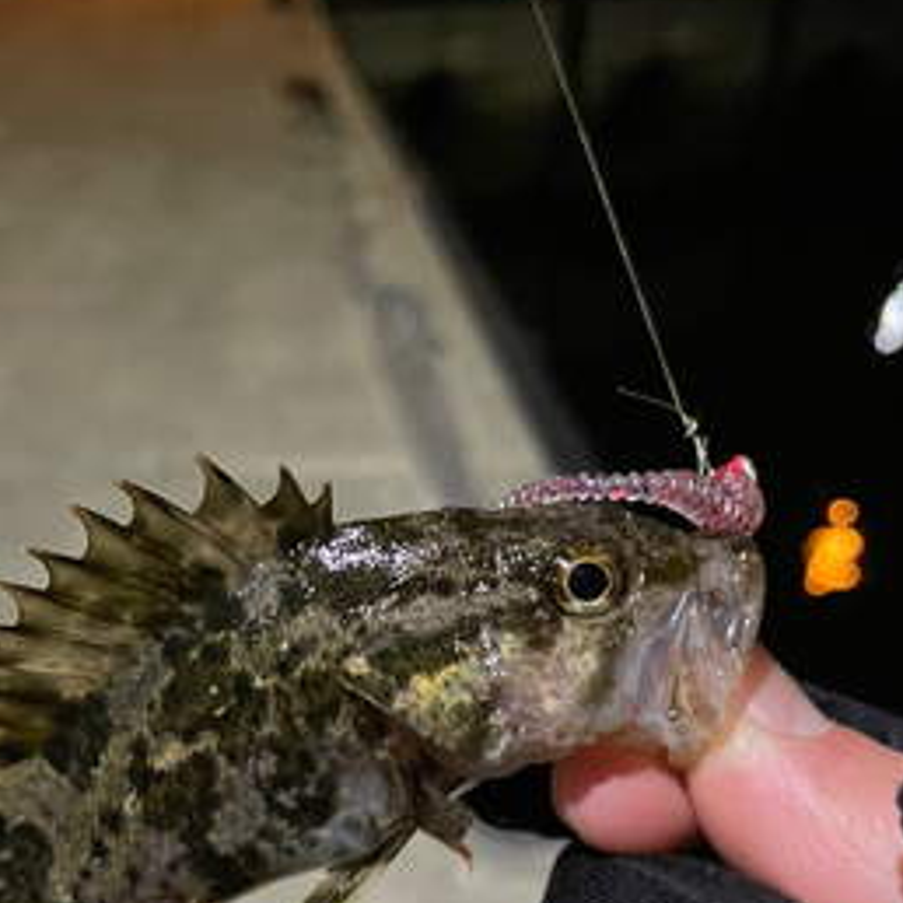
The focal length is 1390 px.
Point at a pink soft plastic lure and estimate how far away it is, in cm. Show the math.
Location: (663, 491)
Endpoints: (502, 498), (761, 498)
Size in pixels = 761 - 502 = 259 px
Real size ≈ 3.4 cm
Distance from the camera = focal length * real size / size in pixels = 1390 * 3.4 / 259 = 18.2 cm
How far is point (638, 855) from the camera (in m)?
0.21
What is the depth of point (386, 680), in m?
0.18
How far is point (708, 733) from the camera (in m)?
0.18
